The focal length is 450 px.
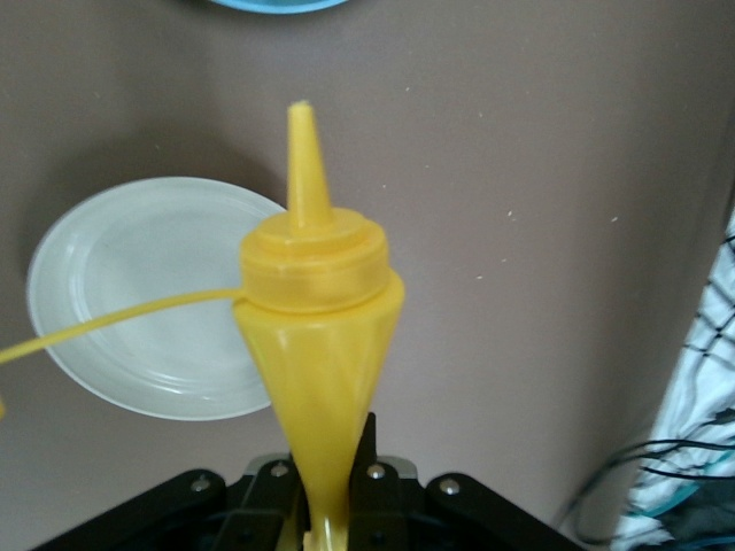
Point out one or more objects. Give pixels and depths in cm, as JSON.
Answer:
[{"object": "beige plate", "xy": [126, 303], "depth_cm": 31.6}, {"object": "yellow sauce bottle", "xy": [317, 334], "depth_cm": 10.6}]

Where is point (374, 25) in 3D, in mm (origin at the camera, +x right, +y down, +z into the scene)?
(3, -153, 268)

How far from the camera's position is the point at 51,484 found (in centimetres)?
38.9

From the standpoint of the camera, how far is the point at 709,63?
12.62 inches

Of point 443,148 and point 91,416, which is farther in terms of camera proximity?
point 91,416

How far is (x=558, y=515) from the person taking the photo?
57.9cm

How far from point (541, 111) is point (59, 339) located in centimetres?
36.9

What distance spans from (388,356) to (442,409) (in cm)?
9.4

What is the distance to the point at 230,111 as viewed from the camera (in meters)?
0.27

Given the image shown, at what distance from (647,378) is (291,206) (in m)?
0.50

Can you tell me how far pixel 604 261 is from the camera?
1.273 feet

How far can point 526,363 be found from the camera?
1.410ft

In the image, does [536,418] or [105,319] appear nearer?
[105,319]

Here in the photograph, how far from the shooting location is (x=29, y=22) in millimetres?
236

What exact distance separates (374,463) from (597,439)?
0.49 metres

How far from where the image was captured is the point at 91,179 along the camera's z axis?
277 millimetres

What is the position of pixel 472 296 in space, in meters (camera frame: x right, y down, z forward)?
(0.087, 0.017, 0.379)

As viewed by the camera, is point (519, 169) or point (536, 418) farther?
point (536, 418)
